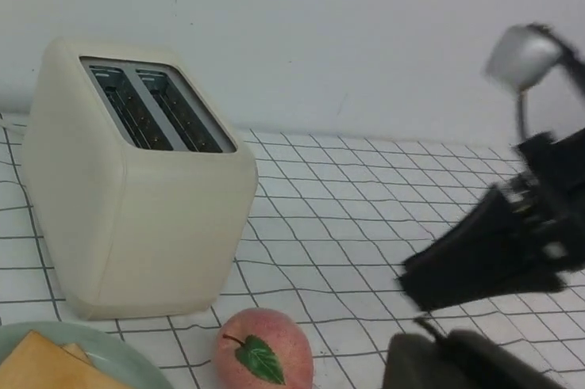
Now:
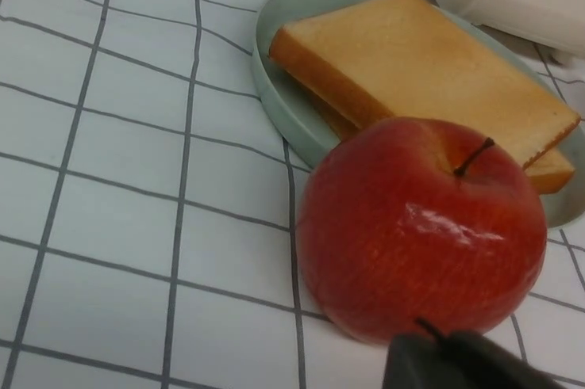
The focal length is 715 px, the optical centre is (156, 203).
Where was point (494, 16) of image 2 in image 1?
[111, 314]
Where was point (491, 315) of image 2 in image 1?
out of view
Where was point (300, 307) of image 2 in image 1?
out of view
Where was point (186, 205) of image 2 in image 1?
out of view
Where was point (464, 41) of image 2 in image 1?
[80, 373]
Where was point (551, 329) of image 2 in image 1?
out of view
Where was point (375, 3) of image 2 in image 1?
[4, 370]
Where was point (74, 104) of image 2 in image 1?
out of view
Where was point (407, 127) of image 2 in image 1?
out of view
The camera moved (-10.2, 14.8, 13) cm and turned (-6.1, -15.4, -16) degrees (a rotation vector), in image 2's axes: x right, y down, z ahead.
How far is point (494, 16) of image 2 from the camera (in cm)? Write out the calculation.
In image 1: (111, 314)
Lens distortion: small
With the camera's turn undone = (111, 314) rotated by (6.1, 15.4, 16) degrees = (284, 249)
Disparity in y = 249 − 16 = 233 px
Pixels from centre = 249 − 203 = 46 px
Depth = (focal length × move down − pixels from centre × move ahead) ÷ disparity = (715 × 14.8 − 46 × 13) ÷ 233 = (10582 − 598) ÷ 233 = 9984 ÷ 233 = 42.8 cm
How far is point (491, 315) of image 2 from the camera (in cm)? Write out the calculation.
In image 1: out of view, so can't triangulate
Estimated depth ≈ 22.5 cm
